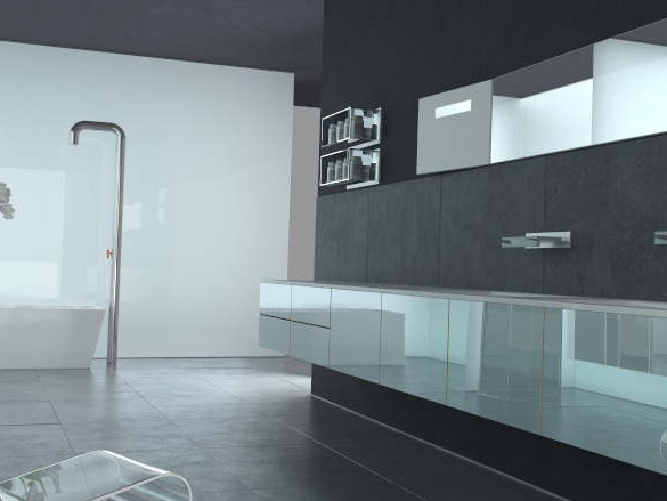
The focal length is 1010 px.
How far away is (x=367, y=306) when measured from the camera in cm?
612

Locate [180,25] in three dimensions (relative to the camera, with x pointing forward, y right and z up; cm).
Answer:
(1122, -166, 246)

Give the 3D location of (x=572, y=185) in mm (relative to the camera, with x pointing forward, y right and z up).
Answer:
(5298, 1277, 347)

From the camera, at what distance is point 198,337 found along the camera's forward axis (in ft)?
43.1

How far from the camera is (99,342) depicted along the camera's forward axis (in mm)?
12755

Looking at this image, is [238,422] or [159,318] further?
[159,318]

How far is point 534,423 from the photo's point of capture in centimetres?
419

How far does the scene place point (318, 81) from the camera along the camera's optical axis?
14.2m

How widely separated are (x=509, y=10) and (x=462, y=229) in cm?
143

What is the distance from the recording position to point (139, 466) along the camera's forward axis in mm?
4374

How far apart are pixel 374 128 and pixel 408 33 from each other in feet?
2.78

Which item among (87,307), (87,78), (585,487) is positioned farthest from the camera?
(87,78)

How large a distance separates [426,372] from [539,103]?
166 cm

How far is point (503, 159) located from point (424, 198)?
1.23 m

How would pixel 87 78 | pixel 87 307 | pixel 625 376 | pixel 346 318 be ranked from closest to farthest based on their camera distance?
pixel 625 376 < pixel 346 318 < pixel 87 307 < pixel 87 78

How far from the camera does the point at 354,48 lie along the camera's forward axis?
28.8 ft

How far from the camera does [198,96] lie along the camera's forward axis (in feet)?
43.2

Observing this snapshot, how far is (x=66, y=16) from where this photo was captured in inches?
436

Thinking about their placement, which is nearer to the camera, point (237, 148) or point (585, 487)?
point (585, 487)

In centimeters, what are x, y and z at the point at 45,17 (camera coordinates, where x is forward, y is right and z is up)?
(1118, -308, 250)

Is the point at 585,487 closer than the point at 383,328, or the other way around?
the point at 585,487

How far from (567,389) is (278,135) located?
32.4 ft

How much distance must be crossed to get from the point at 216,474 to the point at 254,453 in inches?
26.6
